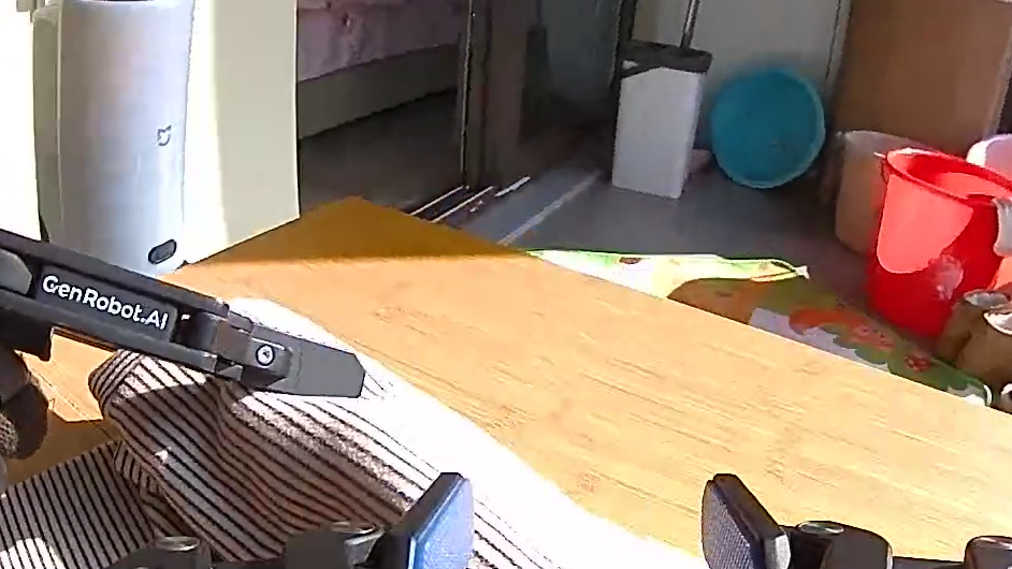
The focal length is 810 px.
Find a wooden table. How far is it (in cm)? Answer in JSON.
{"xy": [687, 397], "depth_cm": 37.1}
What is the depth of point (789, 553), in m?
0.100
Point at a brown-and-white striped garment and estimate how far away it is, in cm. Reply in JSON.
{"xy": [321, 462], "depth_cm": 21.0}
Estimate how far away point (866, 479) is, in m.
0.326
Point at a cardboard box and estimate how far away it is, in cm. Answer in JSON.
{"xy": [939, 22], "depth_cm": 190.1}
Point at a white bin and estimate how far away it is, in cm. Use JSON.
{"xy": [660, 118], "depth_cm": 207.8}
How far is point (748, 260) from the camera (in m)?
1.834
